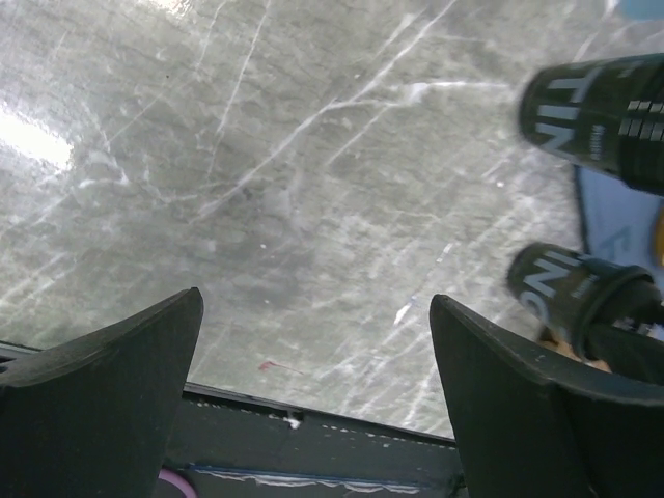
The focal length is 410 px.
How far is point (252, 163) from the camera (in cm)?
25.2
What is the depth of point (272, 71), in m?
0.234
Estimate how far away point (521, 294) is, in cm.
38.3
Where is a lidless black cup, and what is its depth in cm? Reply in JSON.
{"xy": [571, 289], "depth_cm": 32.9}
